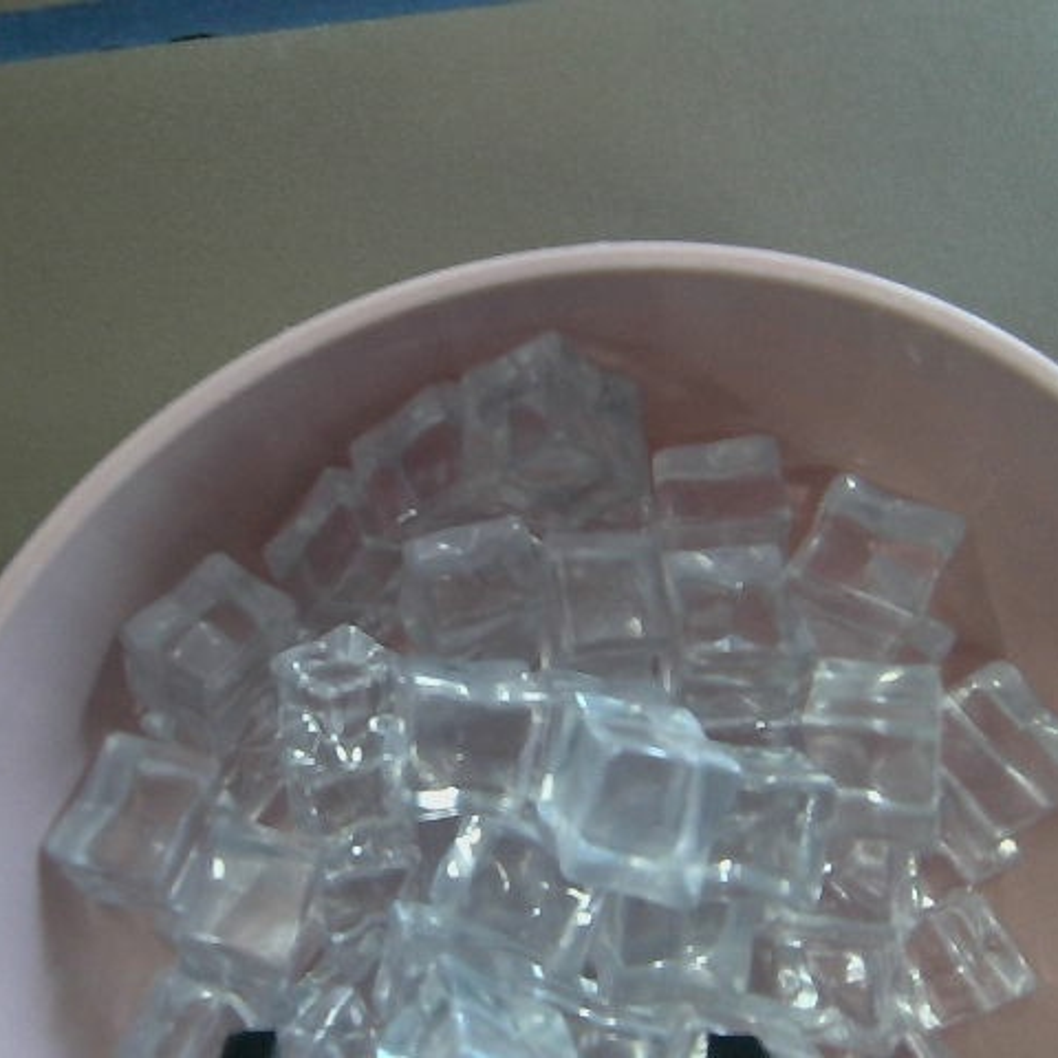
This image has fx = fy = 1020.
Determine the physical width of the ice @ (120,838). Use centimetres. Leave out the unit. 2.1
